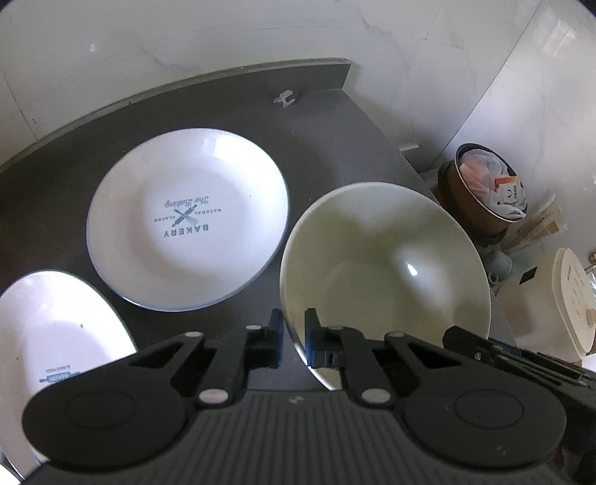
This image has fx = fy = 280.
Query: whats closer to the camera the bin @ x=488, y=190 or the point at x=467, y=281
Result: The point at x=467, y=281
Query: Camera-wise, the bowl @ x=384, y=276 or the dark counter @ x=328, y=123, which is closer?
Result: The bowl
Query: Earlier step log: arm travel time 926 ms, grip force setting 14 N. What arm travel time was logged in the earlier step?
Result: 926 ms
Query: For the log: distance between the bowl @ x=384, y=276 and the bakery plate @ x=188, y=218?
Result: Approximately 17.3 cm
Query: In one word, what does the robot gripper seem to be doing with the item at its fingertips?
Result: Grasping
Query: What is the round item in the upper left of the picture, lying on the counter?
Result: A white plate
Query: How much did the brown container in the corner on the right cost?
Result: The photo can't show what the container cost, so I can't tell.
